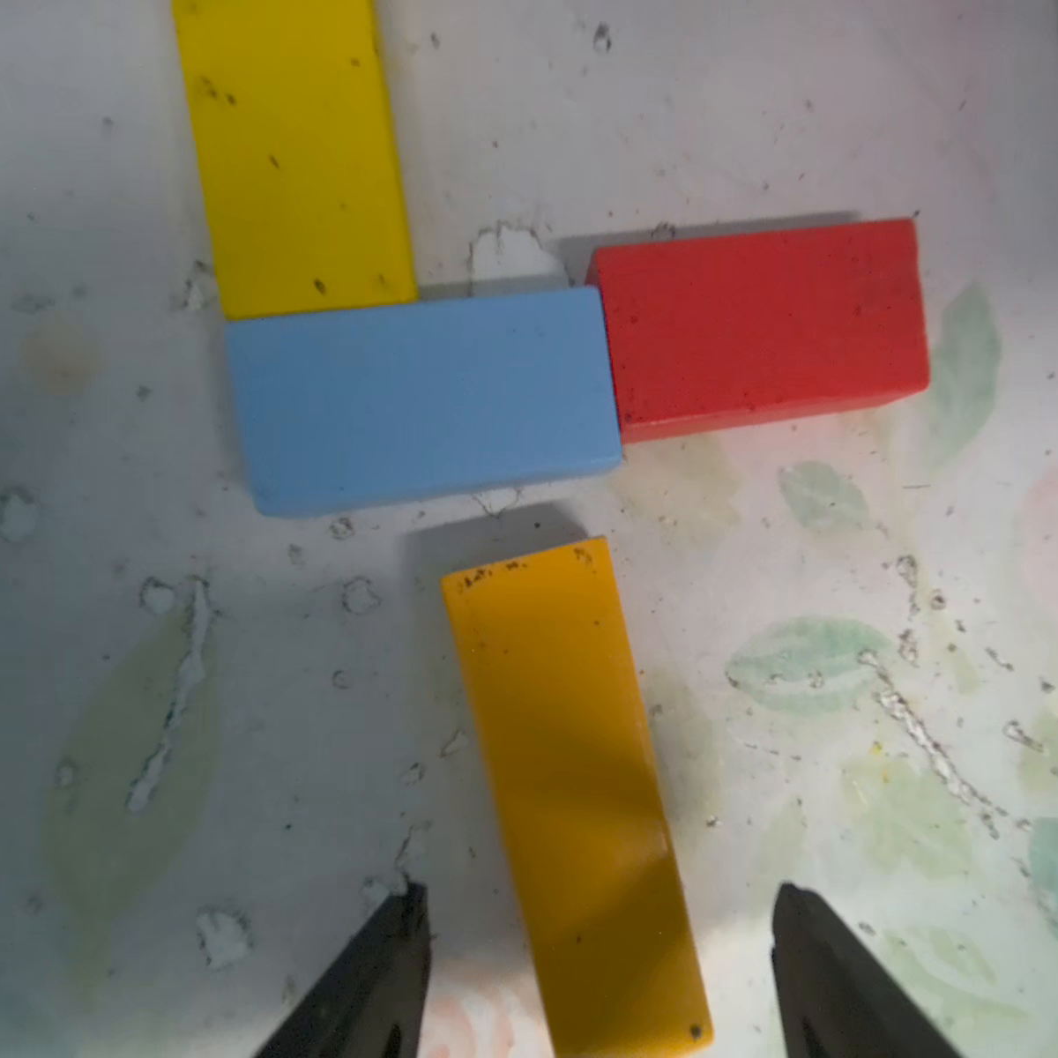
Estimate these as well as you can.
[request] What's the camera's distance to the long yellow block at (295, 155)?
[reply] Its depth is about 9.0 cm.
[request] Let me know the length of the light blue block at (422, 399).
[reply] It's 5.9 cm long.
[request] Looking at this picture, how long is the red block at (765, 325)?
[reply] 5.7 cm.
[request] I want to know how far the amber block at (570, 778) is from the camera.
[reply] The camera is 9.5 cm from the amber block at (570, 778).
